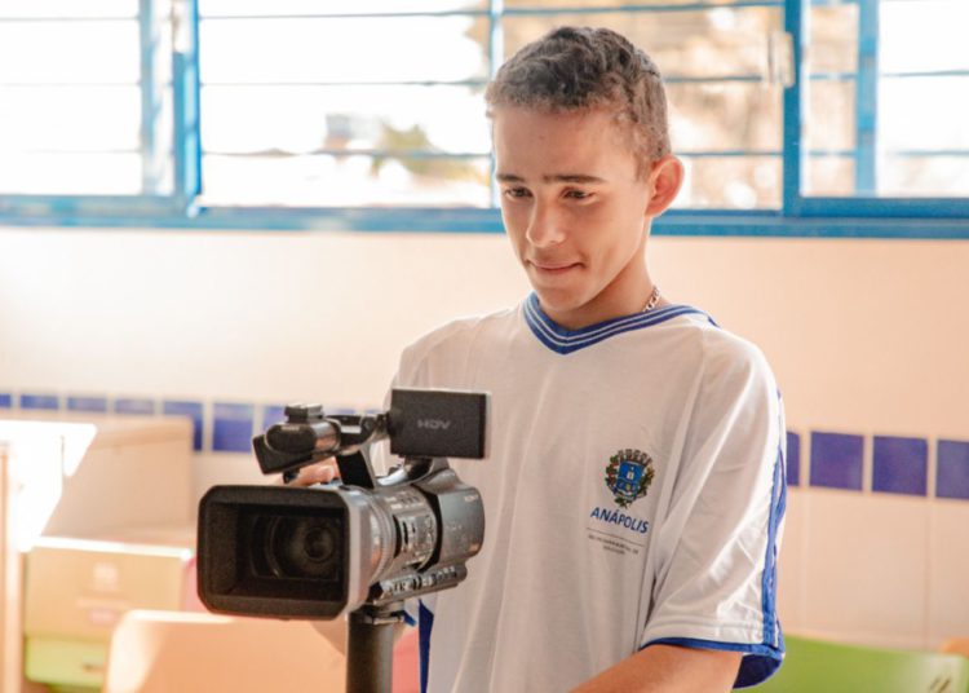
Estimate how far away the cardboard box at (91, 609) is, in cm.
376.4
